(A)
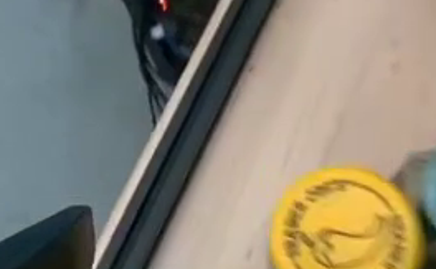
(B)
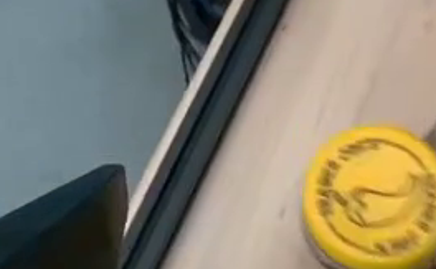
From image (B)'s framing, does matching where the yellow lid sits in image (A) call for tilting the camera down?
No.
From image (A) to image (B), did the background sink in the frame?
No.
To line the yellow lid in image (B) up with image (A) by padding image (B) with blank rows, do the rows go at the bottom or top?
Top.
